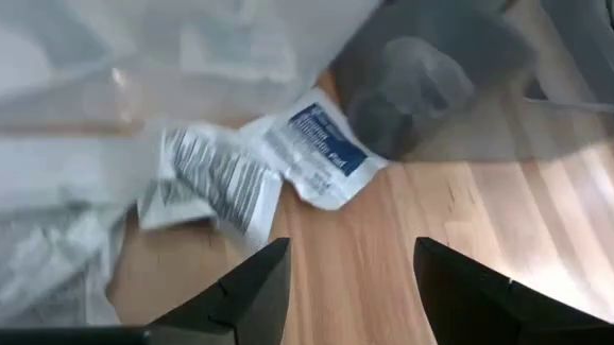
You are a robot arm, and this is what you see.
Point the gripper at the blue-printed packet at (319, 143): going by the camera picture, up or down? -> Up.
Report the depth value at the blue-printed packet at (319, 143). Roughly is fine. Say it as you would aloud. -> Fifteen centimetres.
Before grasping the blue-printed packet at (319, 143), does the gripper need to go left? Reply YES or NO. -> YES.
